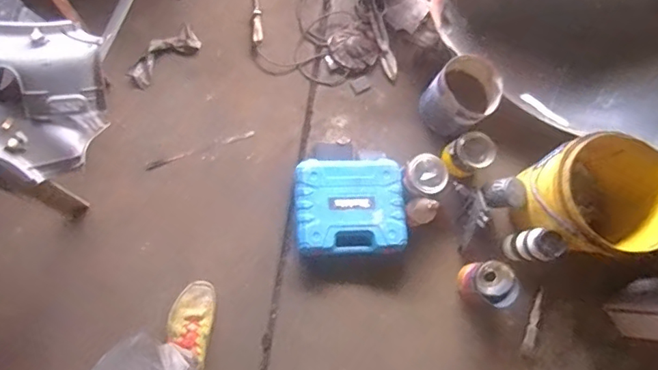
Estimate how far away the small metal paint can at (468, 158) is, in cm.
133.0
